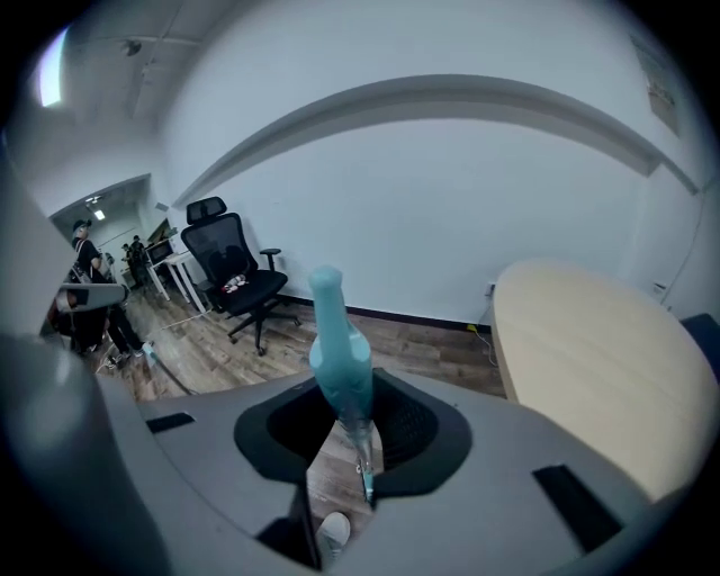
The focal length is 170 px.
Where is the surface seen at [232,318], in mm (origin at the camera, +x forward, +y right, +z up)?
(1596, -1379, -363)

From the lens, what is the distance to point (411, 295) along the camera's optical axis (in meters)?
1.171

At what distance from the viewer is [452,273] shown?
970 millimetres

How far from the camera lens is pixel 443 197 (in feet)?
2.525

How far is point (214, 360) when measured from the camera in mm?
1116

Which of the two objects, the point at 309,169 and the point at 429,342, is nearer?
the point at 309,169

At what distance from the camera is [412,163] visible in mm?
737

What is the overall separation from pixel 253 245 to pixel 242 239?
214mm

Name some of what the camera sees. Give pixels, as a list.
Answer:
- small broom (336,349)

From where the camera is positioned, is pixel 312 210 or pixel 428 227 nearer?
pixel 428 227

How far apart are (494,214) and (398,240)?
55.1 centimetres

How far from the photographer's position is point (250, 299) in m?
1.053

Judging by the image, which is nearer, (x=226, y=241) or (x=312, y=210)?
(x=312, y=210)

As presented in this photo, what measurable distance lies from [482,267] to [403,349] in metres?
0.729

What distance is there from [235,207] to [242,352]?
4.415ft

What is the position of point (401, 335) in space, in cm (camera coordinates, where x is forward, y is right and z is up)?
(121.3, 31.6, -37.1)

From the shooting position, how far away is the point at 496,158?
55.9 centimetres

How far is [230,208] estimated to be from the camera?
54.86 inches
